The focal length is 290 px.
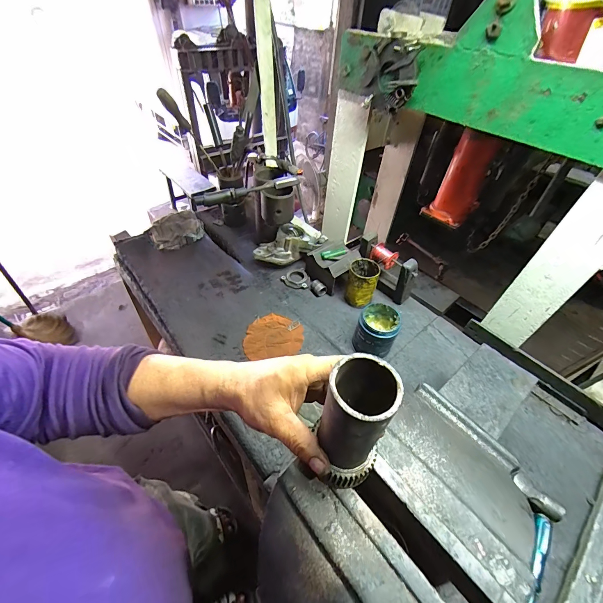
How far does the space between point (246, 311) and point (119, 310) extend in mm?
1437

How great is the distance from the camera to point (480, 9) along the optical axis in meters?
0.538

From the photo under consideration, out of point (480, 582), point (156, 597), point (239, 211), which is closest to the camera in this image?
point (480, 582)

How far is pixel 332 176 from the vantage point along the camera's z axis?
1.016m

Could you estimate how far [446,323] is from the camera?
77.2 cm

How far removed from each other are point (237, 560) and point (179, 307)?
3.079 ft

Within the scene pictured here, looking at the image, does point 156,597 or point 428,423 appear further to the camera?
point 428,423

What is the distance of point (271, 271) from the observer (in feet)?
2.909

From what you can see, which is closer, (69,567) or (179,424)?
(69,567)

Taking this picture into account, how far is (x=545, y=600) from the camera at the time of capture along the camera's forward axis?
426mm

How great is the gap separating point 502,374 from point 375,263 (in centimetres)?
37.5

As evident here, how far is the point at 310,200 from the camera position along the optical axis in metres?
2.387

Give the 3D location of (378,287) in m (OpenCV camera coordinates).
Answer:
(0.216, -0.039, 0.823)

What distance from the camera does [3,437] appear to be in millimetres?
219

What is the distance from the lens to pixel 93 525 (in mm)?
243

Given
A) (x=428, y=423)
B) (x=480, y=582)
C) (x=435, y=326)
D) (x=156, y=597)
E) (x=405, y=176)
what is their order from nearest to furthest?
1. (x=480, y=582)
2. (x=156, y=597)
3. (x=428, y=423)
4. (x=435, y=326)
5. (x=405, y=176)

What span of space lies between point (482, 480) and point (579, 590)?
0.333 metres

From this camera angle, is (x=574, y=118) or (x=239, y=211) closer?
(x=574, y=118)

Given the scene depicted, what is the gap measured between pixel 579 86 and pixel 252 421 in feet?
2.402

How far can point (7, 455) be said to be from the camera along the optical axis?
0.705 feet

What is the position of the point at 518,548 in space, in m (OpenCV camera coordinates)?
(0.191, 0.218, 0.258)

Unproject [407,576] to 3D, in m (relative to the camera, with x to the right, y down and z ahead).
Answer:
(0.085, 0.221, 0.235)

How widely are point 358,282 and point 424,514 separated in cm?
52.5
